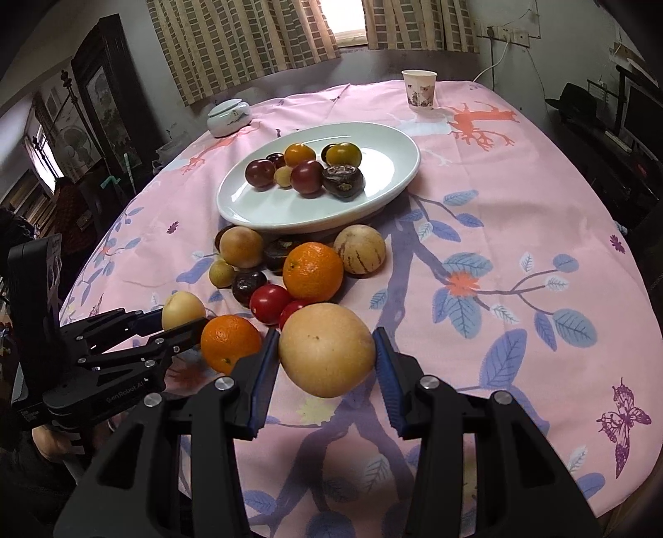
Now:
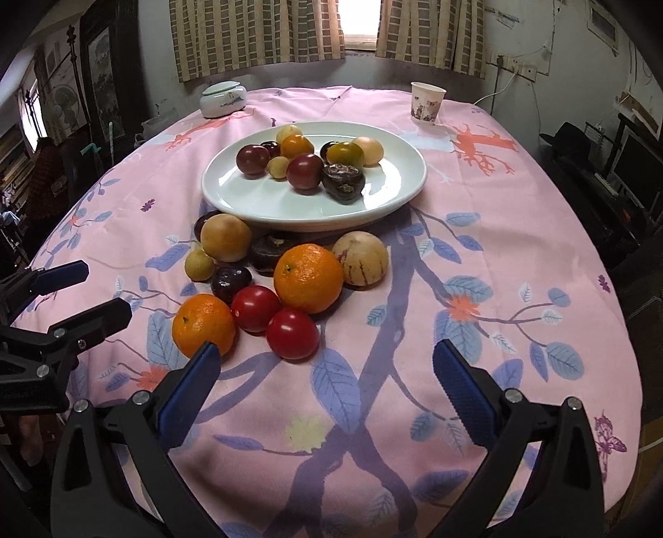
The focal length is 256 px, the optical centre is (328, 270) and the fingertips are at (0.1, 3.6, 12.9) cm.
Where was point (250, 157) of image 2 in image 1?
[257, 172]
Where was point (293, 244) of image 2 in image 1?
[297, 244]
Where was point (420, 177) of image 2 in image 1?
[413, 165]
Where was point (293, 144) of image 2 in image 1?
[294, 153]
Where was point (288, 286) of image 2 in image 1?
[293, 281]
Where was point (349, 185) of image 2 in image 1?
[346, 183]
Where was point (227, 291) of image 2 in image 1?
[245, 293]
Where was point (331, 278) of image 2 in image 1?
[330, 270]
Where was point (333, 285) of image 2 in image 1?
[333, 275]
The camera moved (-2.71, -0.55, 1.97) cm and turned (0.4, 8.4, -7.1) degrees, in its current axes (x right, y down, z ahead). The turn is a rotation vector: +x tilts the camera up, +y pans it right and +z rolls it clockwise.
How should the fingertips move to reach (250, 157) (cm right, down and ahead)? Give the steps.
In image 1: (257, 172)
Lens distortion: too large to triangulate
Estimated depth: about 26.9 cm
Right of the camera: about -9.1 cm
Down from the camera: about -13.3 cm
From the fingertips = (right, down, depth) - fingertips = (-9.1, -13.3, 26.9) - (0.1, 3.6, 12.9) = (-9.2, -16.9, 14.0) cm
Would closing now pinch that exact spot? no
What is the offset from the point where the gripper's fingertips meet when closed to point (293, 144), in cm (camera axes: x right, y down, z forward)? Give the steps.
In image 1: (294, 153)
Lens distortion: too large to triangulate
Estimated depth: about 28.3 cm
Right of the camera: about -4.3 cm
Down from the camera: about -15.5 cm
From the fingertips = (right, down, depth) - fingertips = (-4.3, -15.5, 28.3) - (0.1, 3.6, 12.9) = (-4.4, -19.1, 15.4) cm
Would closing now pinch that exact spot? no
